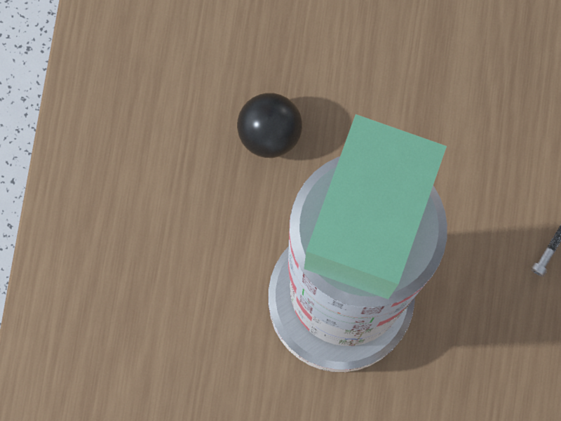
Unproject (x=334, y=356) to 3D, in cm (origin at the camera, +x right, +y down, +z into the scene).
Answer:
(3.1, 8.4, 84.9)

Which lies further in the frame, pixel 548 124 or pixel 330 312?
pixel 548 124

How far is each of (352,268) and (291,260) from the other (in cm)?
10.0

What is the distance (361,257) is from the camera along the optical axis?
558 millimetres

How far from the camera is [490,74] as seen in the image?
91.3cm

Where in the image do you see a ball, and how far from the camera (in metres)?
(269, 125), 0.868 metres

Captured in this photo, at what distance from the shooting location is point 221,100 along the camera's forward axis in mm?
910

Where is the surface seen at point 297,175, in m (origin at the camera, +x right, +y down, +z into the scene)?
(0.010, -0.021, 0.902)

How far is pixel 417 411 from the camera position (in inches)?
34.61

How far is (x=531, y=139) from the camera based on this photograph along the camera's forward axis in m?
0.91

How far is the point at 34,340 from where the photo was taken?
34.88 inches

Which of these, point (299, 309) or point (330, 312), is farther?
point (299, 309)

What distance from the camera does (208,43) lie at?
0.92m

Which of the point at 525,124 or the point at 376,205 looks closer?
the point at 376,205

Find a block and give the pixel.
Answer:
(374,207)

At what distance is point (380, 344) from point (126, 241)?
0.17 meters

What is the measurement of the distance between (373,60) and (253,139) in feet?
0.32

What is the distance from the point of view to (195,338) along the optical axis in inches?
34.89

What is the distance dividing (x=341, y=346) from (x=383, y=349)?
2.4 cm
